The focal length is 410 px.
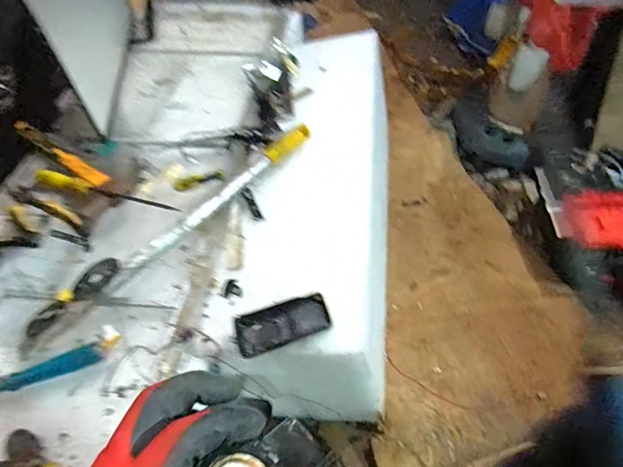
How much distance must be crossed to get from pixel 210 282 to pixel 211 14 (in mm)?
858

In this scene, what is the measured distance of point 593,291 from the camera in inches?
32.64

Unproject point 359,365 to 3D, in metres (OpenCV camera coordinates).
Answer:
(0.060, 0.165, 0.515)

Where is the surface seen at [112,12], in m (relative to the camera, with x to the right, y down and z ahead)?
(-0.492, -0.547, 1.033)

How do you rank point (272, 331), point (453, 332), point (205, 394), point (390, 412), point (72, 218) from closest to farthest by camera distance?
point (205, 394) < point (272, 331) < point (72, 218) < point (390, 412) < point (453, 332)

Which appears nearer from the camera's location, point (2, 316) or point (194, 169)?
point (2, 316)

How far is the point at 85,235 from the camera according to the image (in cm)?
63.8

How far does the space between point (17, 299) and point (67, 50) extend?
0.663 metres

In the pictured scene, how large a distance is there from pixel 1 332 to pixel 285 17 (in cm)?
97.3

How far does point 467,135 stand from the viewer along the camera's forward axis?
3.942 ft

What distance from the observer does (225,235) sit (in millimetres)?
649

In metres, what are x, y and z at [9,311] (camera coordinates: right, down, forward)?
(-0.410, 0.107, 0.570)

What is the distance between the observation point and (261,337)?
1.692 ft

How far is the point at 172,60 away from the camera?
0.980 metres

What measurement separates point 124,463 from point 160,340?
32.8 cm

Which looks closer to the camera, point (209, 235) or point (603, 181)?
point (209, 235)

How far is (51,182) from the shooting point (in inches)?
26.67

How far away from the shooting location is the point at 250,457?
0.783 ft

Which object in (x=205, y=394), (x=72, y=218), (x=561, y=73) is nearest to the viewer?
(x=205, y=394)

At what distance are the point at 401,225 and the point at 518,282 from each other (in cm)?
28.9

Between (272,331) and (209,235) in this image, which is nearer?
(272,331)

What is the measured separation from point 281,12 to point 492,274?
0.872 meters

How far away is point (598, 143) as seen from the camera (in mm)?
962
